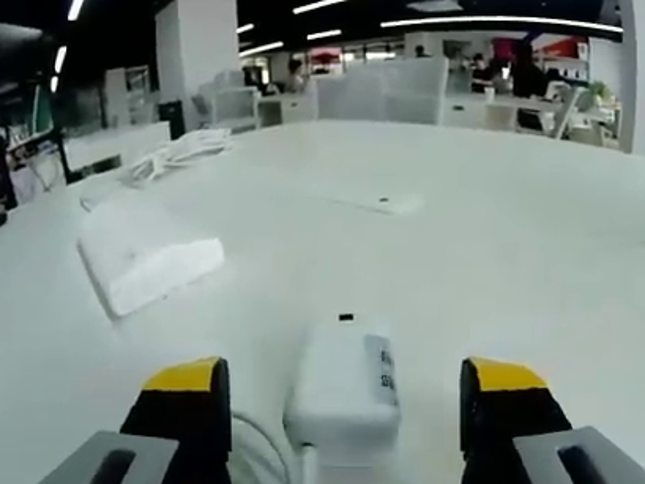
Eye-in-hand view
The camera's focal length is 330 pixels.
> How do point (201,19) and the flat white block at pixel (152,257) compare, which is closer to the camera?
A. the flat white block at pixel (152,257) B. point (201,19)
A. the flat white block at pixel (152,257)
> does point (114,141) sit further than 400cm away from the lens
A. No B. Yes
A. No
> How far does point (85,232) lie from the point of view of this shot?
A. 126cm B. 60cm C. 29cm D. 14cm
C. 29cm
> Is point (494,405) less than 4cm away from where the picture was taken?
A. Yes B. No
B. No
